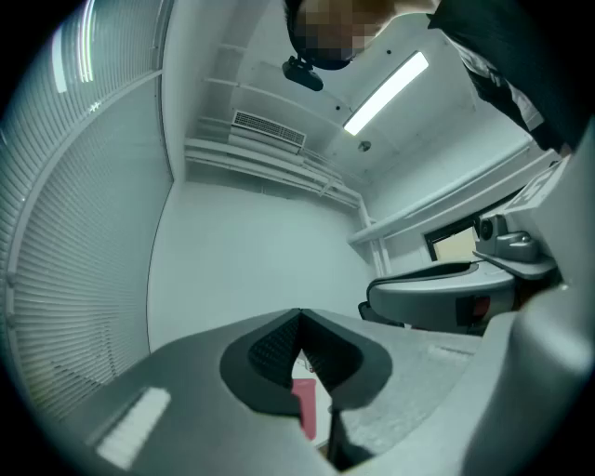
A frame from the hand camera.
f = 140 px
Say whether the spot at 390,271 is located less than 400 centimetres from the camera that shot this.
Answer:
Yep.
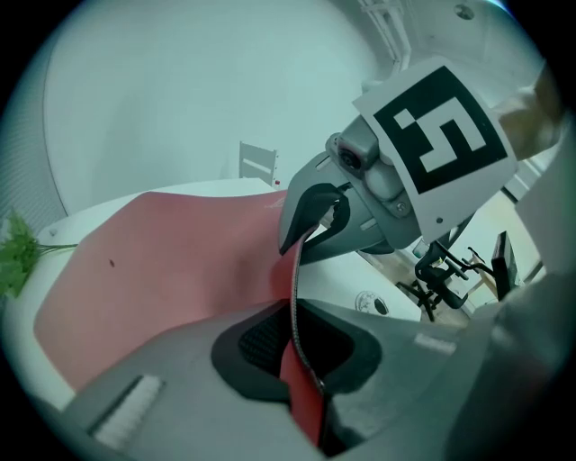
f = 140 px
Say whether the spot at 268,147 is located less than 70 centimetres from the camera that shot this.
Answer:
Nope.
